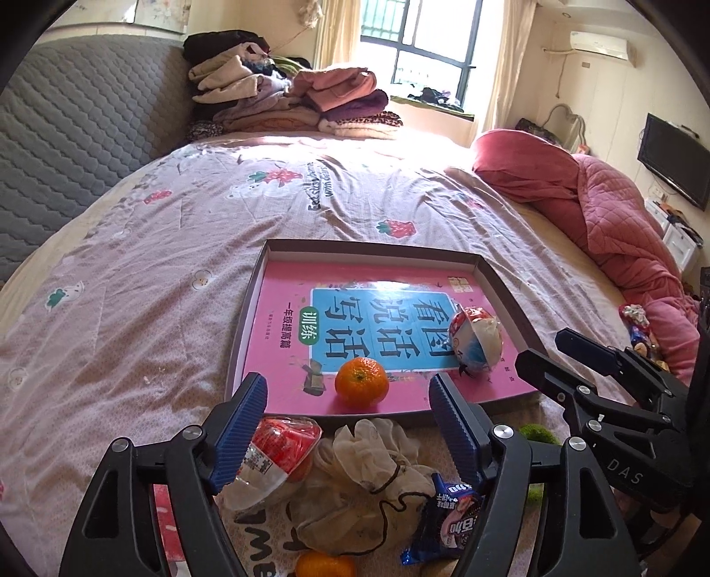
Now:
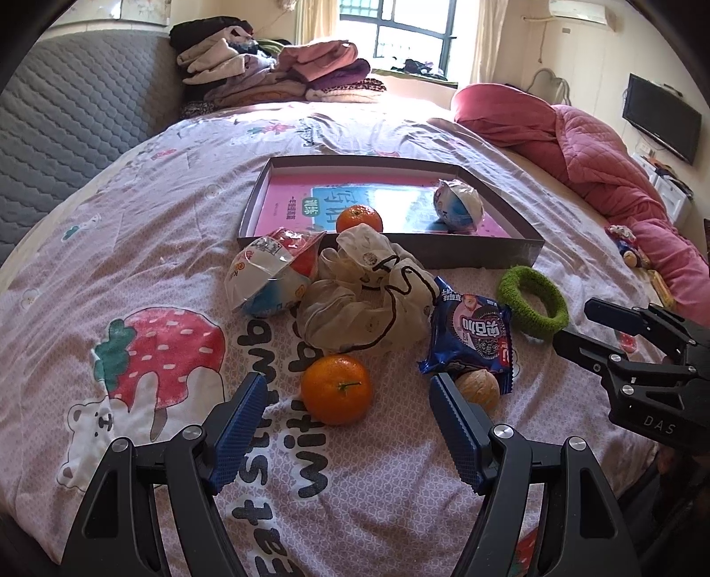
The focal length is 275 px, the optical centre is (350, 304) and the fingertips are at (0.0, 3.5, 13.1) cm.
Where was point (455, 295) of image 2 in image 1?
[449, 502]
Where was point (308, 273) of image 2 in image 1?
[302, 476]
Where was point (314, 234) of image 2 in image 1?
[312, 435]
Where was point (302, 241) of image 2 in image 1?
[296, 449]
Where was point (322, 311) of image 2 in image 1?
[315, 524]
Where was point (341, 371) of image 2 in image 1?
[331, 573]
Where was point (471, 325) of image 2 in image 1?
[459, 526]
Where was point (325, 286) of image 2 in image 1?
[320, 487]
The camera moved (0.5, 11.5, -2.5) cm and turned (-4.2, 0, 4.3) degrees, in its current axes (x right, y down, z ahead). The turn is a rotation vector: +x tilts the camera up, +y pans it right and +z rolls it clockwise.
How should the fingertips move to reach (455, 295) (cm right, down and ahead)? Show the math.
Match in image 1: (449, 502)
Lens distortion: too large to triangulate
Depth by eye: about 16.4 cm
Right of the camera: about 6.6 cm
Down from the camera: about -0.6 cm
From the fingertips = (right, down, depth) - fingertips = (6.6, -0.6, 16.4) - (0.0, 3.5, 13.1) = (6.6, -4.1, 3.3) cm
Would closing now pinch that exact spot? no
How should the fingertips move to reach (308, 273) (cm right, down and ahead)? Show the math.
Match in image 1: (302, 476)
Lens distortion: too large to triangulate
Depth by eye: about 17.2 cm
Right of the camera = (x - centre x) * depth / focal length = (308 - 350) * 17.2 / 275 = -2.6 cm
Down from the camera = (y - centre y) * depth / focal length = (273 - 304) * 17.2 / 275 = -1.9 cm
From the fingertips = (right, down, depth) - fingertips = (-2.6, -1.9, 17.2) - (0.0, 3.5, 13.1) = (-2.6, -5.4, 4.1) cm
Would closing now pinch that exact spot? no
